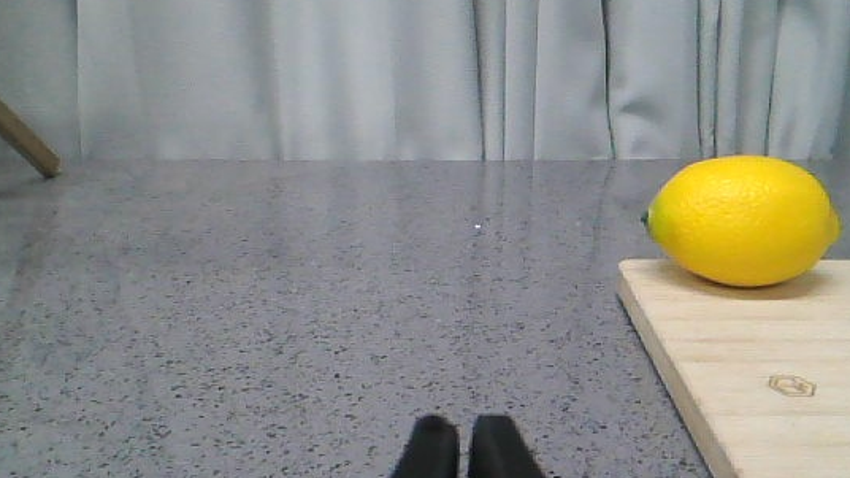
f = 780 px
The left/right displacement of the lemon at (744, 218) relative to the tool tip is 132 millimetres right.
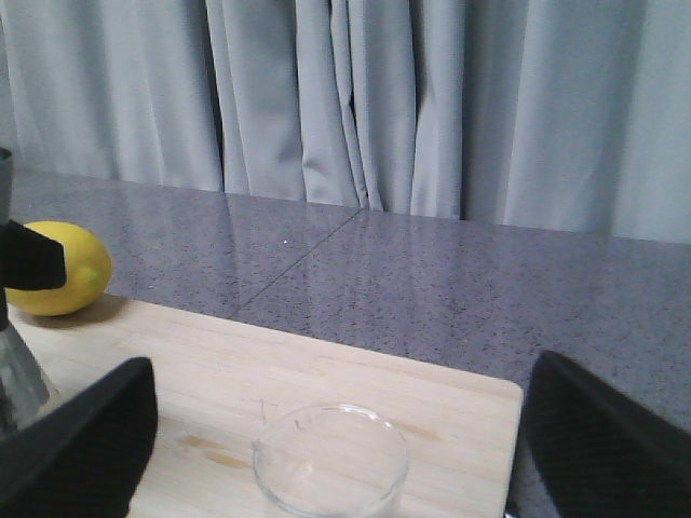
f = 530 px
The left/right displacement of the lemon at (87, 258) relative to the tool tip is 170 millimetres left.
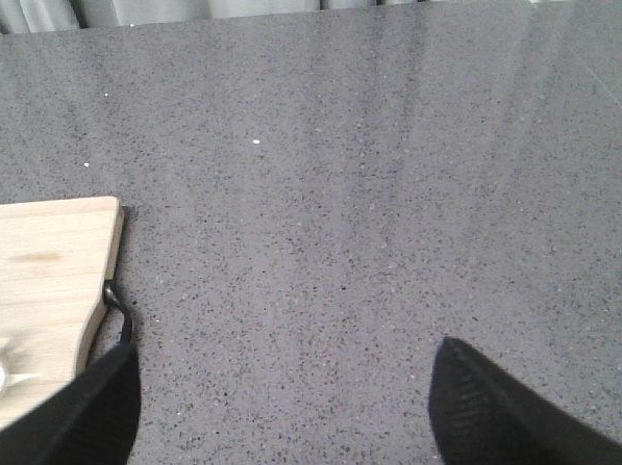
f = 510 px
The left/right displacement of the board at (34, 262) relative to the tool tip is 180 millimetres left.
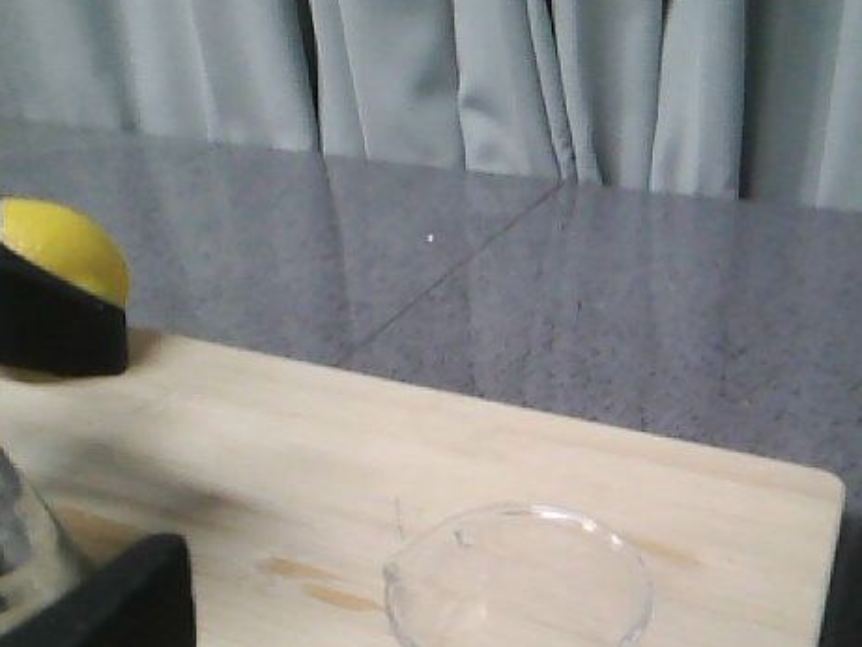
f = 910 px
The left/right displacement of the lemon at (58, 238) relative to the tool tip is 174 millimetres left.
